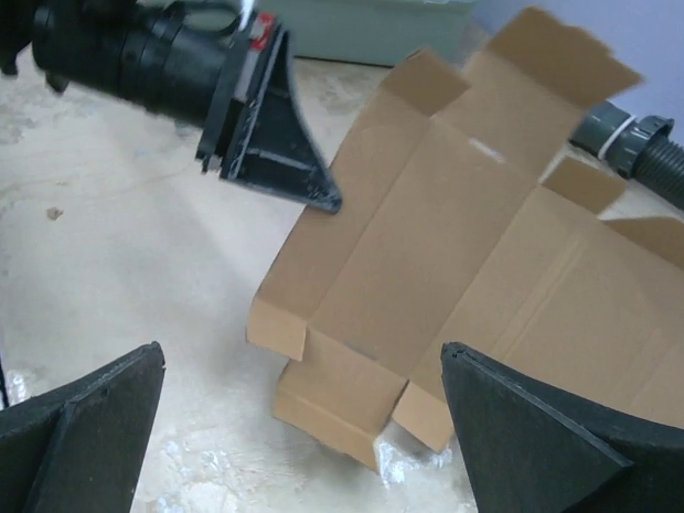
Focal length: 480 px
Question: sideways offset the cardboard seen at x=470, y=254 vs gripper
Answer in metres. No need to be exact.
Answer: right: 0.12 m

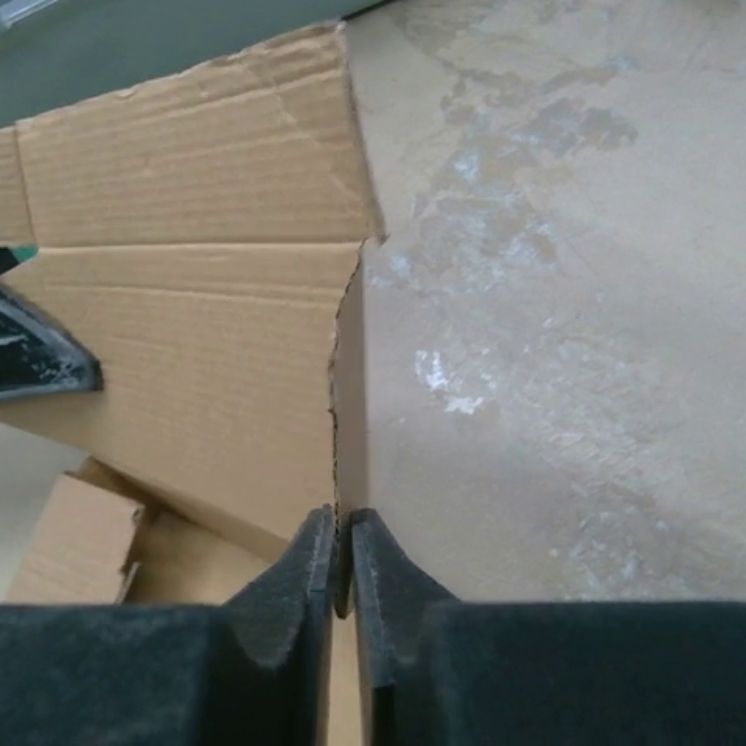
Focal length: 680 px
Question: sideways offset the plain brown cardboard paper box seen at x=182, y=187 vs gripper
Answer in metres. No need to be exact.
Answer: left: 0.05 m

